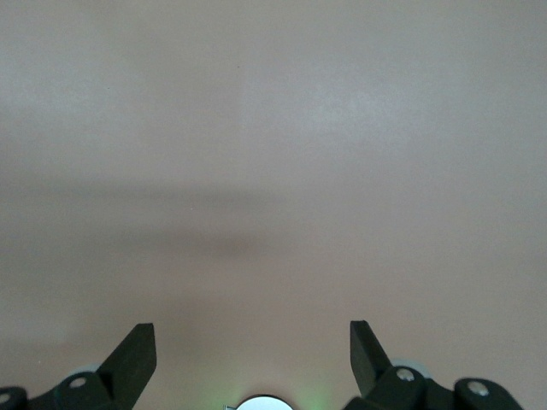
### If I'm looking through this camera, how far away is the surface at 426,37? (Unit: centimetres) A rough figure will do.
Estimated at 56 cm.

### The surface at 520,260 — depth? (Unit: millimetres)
Estimated at 627 mm.

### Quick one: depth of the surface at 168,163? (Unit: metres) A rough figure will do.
The surface at 168,163 sits about 0.63 m away.

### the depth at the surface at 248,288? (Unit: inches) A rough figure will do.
It's about 26 in away.

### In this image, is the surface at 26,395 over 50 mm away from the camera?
Yes.

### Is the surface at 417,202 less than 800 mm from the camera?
Yes.

